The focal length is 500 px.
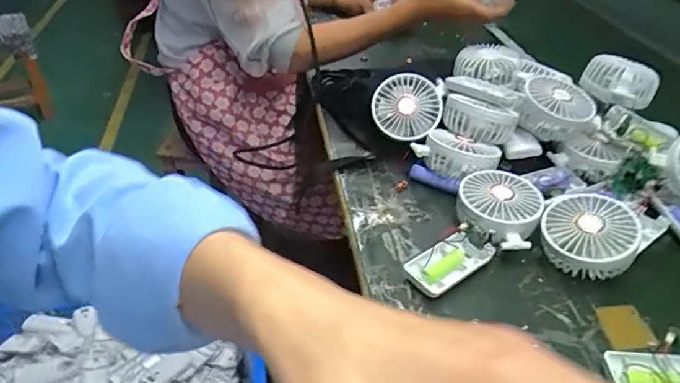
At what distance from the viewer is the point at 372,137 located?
66.0cm

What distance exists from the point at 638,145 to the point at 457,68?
23.7 centimetres

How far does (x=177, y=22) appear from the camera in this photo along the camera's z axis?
34.00 inches

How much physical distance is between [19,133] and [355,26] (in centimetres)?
56.3

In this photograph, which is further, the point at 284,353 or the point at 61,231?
the point at 61,231

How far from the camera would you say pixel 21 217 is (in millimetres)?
275

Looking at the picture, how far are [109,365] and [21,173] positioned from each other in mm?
701

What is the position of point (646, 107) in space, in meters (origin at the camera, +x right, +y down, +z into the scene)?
(0.377, -0.103, 0.609)

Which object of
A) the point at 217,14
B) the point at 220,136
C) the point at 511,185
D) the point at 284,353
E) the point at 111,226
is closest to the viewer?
the point at 284,353

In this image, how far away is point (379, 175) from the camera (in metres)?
0.614

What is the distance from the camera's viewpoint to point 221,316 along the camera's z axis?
0.703 ft

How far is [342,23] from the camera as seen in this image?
77.4 centimetres

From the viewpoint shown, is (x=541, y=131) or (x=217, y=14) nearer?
(x=541, y=131)

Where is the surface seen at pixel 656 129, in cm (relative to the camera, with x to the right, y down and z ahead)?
(36.5, -7.2, 57.2)

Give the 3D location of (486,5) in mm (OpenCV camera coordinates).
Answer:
(194, -246, 657)

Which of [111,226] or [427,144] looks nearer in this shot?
[111,226]

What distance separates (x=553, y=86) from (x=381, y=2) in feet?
1.470

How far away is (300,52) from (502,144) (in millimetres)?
347

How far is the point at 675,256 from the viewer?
1.675ft

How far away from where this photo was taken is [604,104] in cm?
60.4

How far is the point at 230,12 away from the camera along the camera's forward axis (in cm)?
75.4

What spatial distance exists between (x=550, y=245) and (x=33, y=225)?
0.426 meters

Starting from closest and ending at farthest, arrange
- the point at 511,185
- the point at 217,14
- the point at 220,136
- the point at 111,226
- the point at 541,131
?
the point at 111,226 < the point at 511,185 < the point at 541,131 < the point at 217,14 < the point at 220,136
